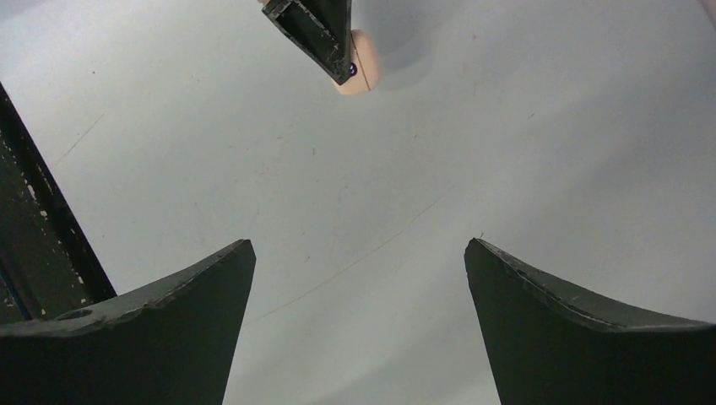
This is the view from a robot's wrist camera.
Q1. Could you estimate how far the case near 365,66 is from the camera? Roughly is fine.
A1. approx. 12 inches

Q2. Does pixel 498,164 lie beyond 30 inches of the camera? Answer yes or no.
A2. no

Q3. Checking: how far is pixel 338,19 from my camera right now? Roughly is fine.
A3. approx. 11 inches

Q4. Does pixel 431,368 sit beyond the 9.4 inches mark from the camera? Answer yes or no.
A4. yes

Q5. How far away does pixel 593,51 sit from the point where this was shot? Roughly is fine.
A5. approx. 16 inches

